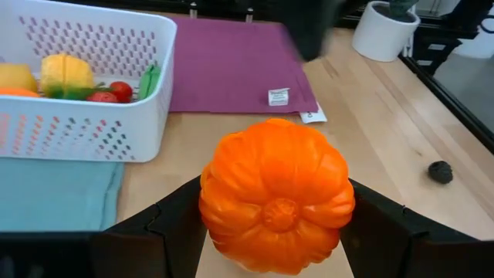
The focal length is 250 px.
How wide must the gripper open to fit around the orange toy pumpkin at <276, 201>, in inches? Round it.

Roughly 2 inches.

